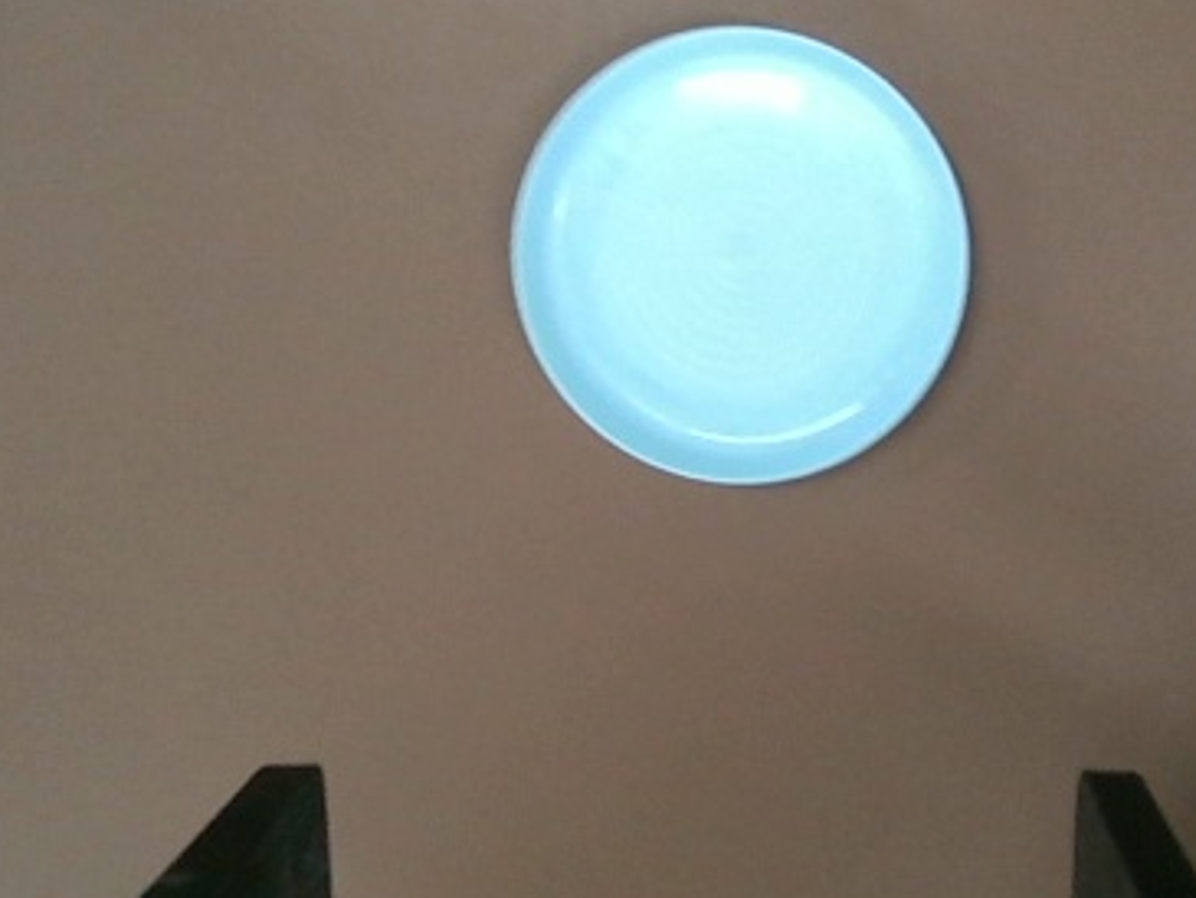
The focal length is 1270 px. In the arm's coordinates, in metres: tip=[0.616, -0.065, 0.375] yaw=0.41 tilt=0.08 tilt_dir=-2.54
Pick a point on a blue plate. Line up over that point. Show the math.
Blue plate: pixel (738, 253)
Spot straight below the gripper: (825, 416)
Gap right in the image ≈ -0.034 m
Gap up in the image ≈ 0.069 m
Image right, in the arm's axes = (cos(yaw), sin(yaw)) = (cos(0.41), sin(0.41)) = (0.917, 0.399)
Image up, in the arm's axes = (-sin(yaw), cos(yaw)) = (-0.399, 0.917)
Move = gap right × image right + gap up × image up = -0.034 × (0.917, 0.399) + 0.069 × (-0.399, 0.917) = (-0.059, 0.050) m
Target = tip + move = (0.616, -0.065) + (-0.059, 0.050) = (0.557, -0.015) m
Distance to move = √((-0.059)² + 0.050²) = 0.077 m
Lined up already (within 0.02 m)? 0.077 ≥ 0.02, so no
